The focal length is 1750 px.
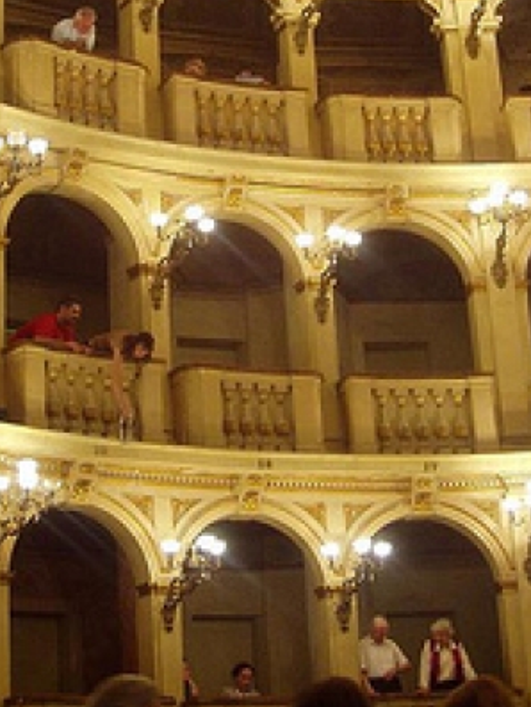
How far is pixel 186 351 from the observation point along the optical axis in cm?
2381

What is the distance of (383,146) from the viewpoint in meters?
23.0

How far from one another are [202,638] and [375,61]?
8844mm

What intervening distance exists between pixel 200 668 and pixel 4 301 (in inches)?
220

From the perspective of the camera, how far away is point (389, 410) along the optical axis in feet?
71.6

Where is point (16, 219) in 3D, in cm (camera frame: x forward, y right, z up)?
(2276, -325, 174)

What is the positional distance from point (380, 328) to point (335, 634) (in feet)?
17.9

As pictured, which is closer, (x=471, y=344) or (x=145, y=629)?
(x=145, y=629)

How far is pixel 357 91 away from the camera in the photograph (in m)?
24.6

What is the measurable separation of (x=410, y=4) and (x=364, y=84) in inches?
54.8

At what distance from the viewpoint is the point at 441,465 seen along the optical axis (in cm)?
2165

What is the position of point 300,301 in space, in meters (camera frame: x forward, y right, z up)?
(22.36, 0.44, 0.66)

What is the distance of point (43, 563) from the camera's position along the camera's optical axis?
22.7 meters

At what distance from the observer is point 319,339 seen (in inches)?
873

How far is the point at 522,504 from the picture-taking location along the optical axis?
21.6 m

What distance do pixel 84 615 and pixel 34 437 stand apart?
4.25 metres

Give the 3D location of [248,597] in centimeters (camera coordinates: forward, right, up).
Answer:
(2365, -23, -324)

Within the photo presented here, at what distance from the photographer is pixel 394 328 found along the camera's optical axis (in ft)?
82.0

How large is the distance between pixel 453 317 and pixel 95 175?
634 cm

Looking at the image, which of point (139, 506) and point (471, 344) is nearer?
point (139, 506)
